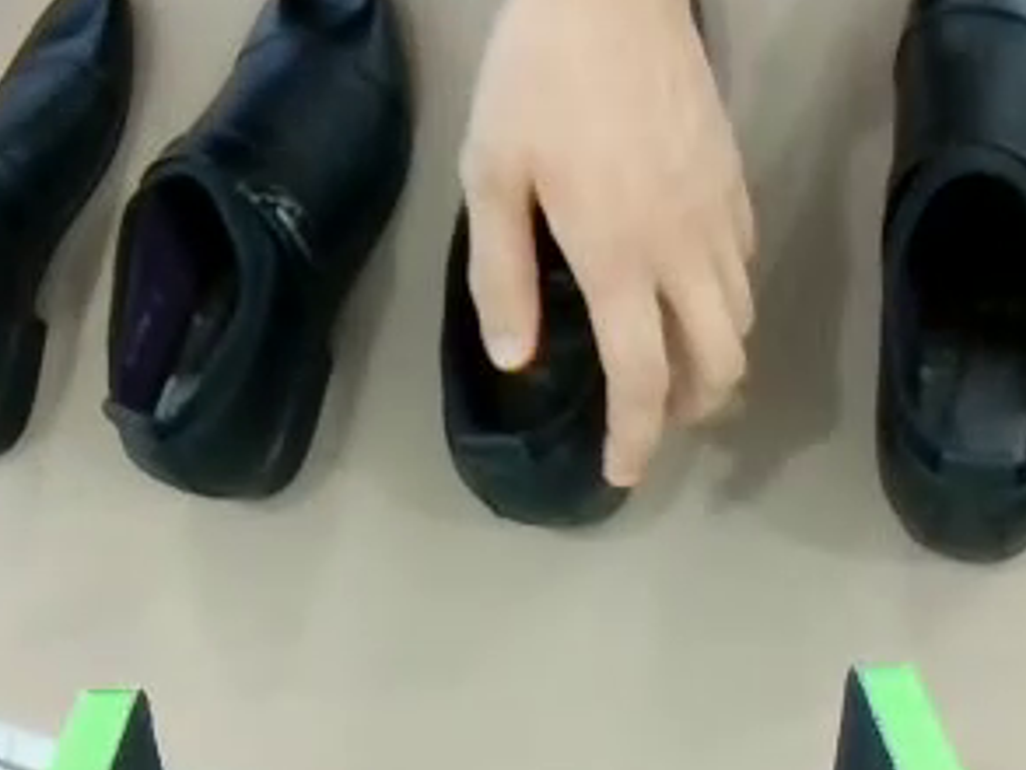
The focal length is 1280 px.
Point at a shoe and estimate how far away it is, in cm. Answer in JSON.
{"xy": [257, 215], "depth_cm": 50.9}
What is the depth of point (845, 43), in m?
0.535
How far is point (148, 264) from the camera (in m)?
0.529
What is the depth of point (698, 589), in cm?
49.4
